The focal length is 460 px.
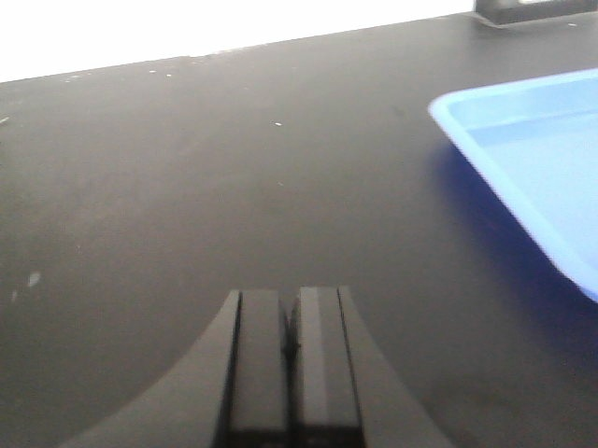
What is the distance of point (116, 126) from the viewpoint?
1.793 ft

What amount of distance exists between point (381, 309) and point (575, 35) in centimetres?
53.1

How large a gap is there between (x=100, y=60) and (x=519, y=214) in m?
0.672

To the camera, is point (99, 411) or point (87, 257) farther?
point (87, 257)

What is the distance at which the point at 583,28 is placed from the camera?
613 millimetres

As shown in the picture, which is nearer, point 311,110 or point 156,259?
point 156,259

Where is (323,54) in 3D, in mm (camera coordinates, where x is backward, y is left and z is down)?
(-659, -50, -213)

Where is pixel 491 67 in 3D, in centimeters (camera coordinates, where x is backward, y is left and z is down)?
(-54.4, -23.7, -16.0)

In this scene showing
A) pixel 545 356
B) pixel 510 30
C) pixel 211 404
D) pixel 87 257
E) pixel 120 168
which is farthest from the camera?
pixel 510 30

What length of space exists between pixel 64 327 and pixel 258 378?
25.9cm

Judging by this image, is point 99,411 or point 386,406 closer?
point 386,406

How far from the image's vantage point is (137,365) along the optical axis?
0.265 m

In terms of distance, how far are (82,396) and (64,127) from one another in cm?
40.2

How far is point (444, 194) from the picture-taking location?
1.165 ft

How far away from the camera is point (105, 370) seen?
0.265m

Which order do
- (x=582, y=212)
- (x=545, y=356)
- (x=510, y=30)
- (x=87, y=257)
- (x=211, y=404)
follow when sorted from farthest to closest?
(x=510, y=30)
(x=87, y=257)
(x=582, y=212)
(x=545, y=356)
(x=211, y=404)

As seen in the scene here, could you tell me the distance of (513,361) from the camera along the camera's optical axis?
0.774 ft

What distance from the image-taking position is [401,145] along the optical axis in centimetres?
42.5

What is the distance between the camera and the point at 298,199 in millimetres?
378

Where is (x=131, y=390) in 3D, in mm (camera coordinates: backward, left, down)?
(-253, 86, 102)

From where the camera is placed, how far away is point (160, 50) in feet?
2.402

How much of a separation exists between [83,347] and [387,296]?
0.611 ft

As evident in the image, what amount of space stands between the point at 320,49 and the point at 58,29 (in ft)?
1.311
